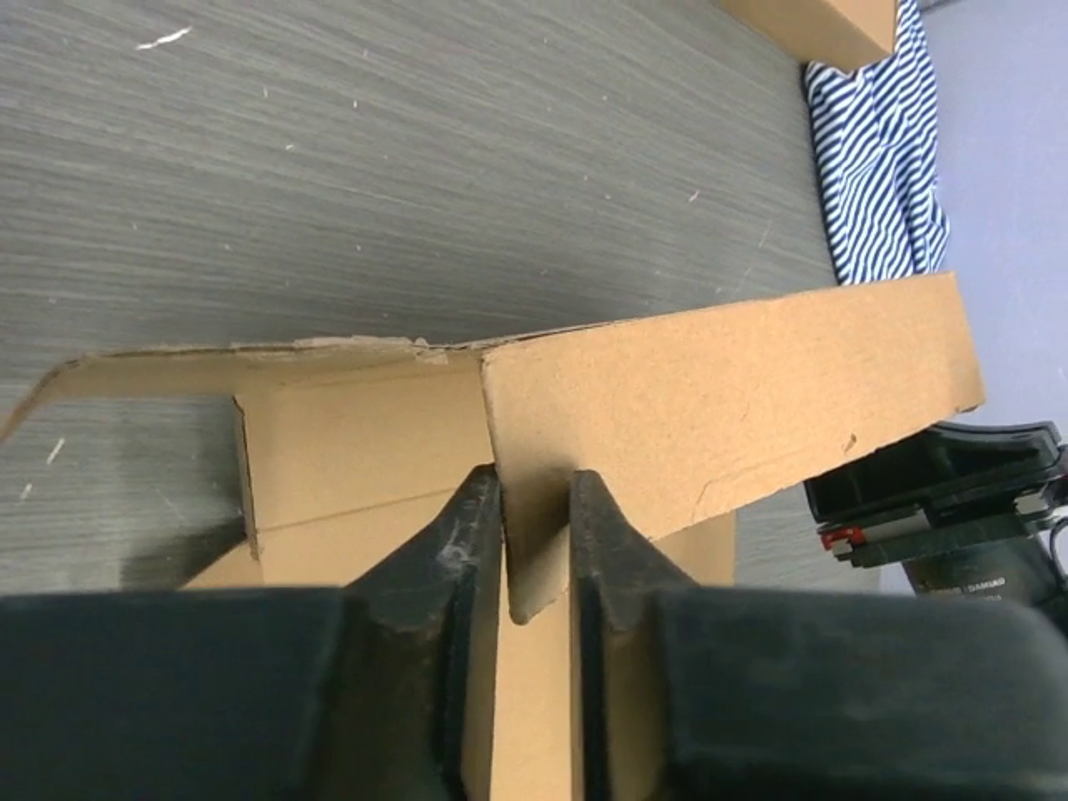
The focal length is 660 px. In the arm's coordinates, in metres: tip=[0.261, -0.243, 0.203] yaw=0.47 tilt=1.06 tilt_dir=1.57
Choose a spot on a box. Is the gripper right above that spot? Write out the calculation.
Box: at (706, 409)
Spot straight below the gripper: (274, 442)
Error right in the image ≈ 0.052 m
Error up in the image ≈ 0.015 m
Image right, in the arm's axes = (cos(yaw), sin(yaw)) = (cos(0.47), sin(0.47)) = (0.892, 0.453)
Image up, in the arm's axes = (-sin(yaw), cos(yaw)) = (-0.453, 0.892)
Move = error right · image right + error up · image up = 0.052 · (0.892, 0.453) + 0.015 · (-0.453, 0.892) = (0.040, 0.037) m
Goal = tip + move = (0.261, -0.243) + (0.040, 0.037) = (0.301, -0.206) m
Length of the move = √(0.040² + 0.037²) = 0.054 m
Lined up (within 0.02 m)? 0.054 ≥ 0.02, so no
